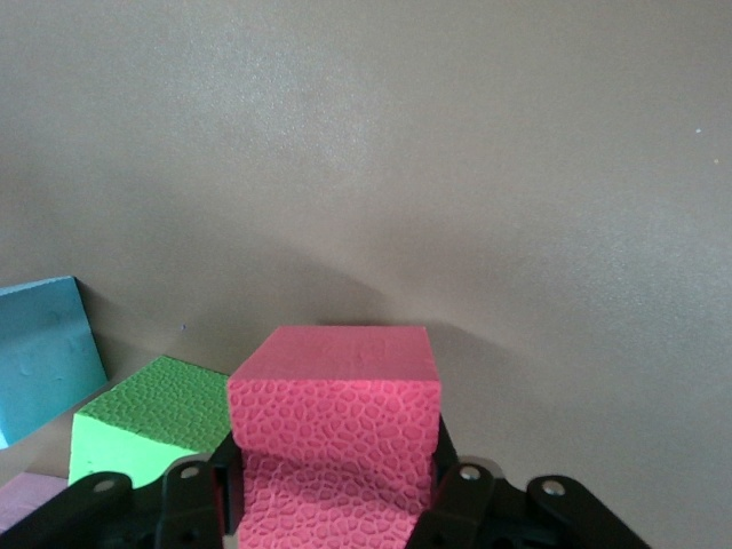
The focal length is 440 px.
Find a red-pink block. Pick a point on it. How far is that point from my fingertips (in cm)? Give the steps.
Where the fingertips would meet: at (341, 447), depth ≈ 16.4 cm
Red-pink block: at (334, 405), depth ≈ 12.6 cm
Forward = object depth - fingertip depth = 12.6 - 16.4 = -3.8 cm
Right of the fingertips ≈ 0.0 cm
Down from the fingertips ≈ -2.6 cm
Total distance = √(forward² + right² + down²) = √((-3.8)² + 0.0² + (-2.6)²) = 4.6 cm
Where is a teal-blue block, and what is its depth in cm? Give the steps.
Pixel: (52, 368)
Edge pixels: (53, 279), (53, 418)
Size in pixels = 418 - 279 = 139 px
Physical size ≈ 6.4 cm
Depth = focal length × physical size / size in pixels = 440 × 6.4 / 139 = 20.3 cm
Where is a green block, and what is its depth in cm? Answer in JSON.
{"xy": [166, 414], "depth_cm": 18.5}
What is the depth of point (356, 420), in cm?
12.7
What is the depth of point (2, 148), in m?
0.210
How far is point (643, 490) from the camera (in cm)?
21.3
